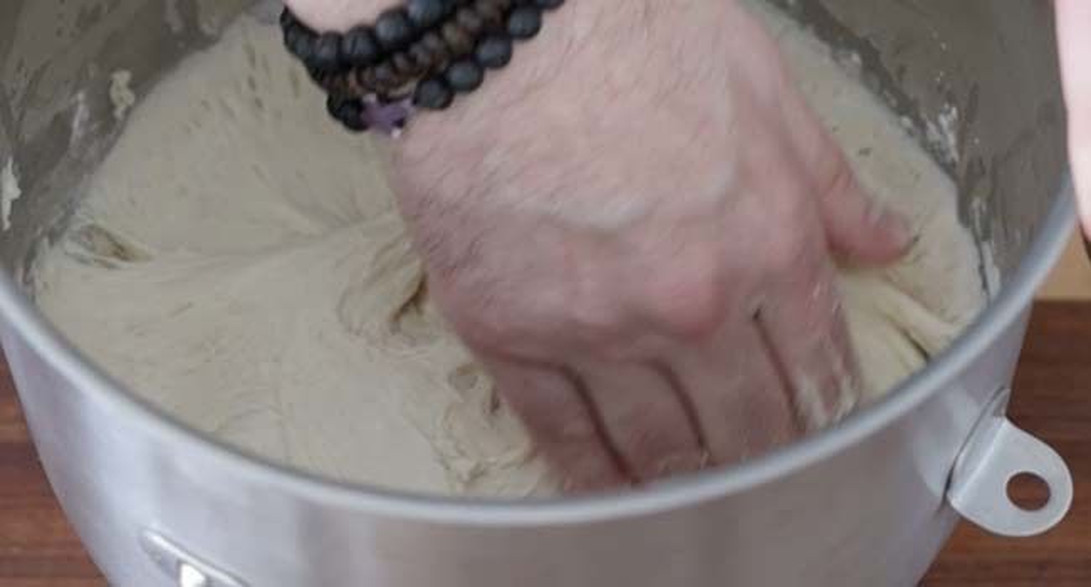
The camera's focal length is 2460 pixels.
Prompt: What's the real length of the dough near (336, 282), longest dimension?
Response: 23.1cm

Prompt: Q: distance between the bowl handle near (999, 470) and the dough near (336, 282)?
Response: 19.6cm

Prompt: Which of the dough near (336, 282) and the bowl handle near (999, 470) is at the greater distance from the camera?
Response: the dough

